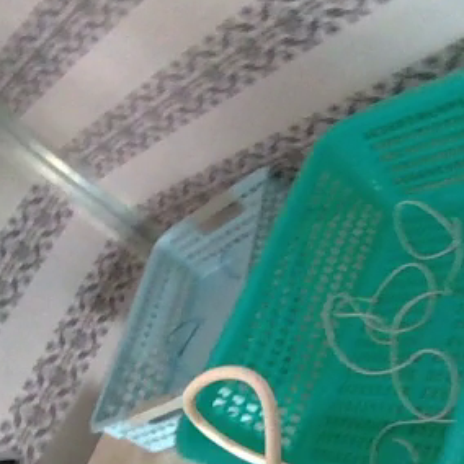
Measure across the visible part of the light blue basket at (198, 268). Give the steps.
Actual size ≈ 32.1 cm
Opposite edges: (121, 437), (238, 181)
Apparent size = √((238 - 121)² + (437 - 181)²) = 281 px
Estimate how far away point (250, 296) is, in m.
0.55
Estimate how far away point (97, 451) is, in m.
0.81
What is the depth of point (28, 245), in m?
0.88
